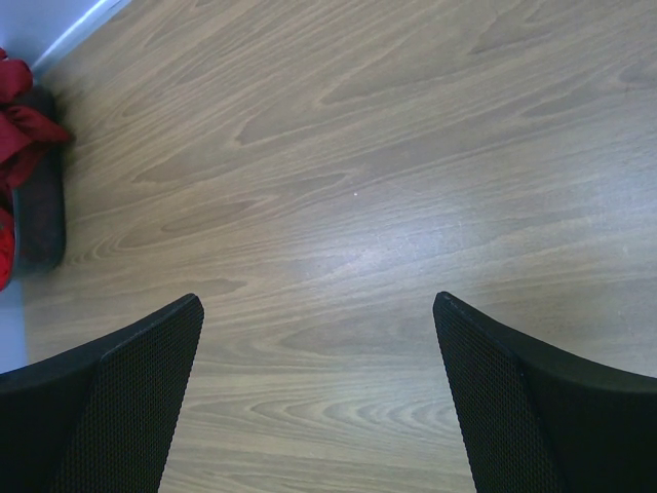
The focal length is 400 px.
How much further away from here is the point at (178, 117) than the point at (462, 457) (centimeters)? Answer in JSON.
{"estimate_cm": 16.8}
